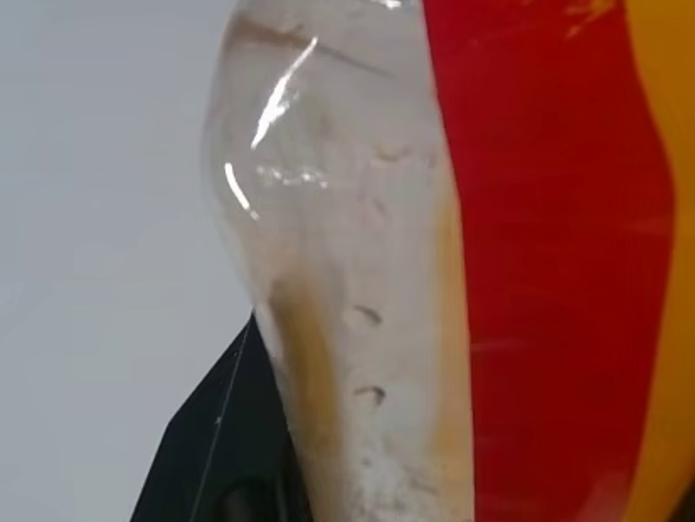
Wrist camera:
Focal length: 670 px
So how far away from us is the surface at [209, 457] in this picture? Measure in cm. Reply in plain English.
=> Along the camera's viewing axis, the surface at [209, 457] is 6.6 centimeters out.
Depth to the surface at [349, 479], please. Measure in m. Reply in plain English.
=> In camera coordinates, the surface at [349, 479] has a depth of 0.073 meters.
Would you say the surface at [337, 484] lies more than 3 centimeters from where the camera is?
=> Yes.
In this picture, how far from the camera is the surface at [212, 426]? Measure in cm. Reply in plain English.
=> The camera sees the surface at [212, 426] at a depth of 6.9 centimeters.
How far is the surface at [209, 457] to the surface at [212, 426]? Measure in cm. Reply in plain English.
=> The Euclidean distance from the surface at [209, 457] to the surface at [212, 426] measures 0.3 centimeters.
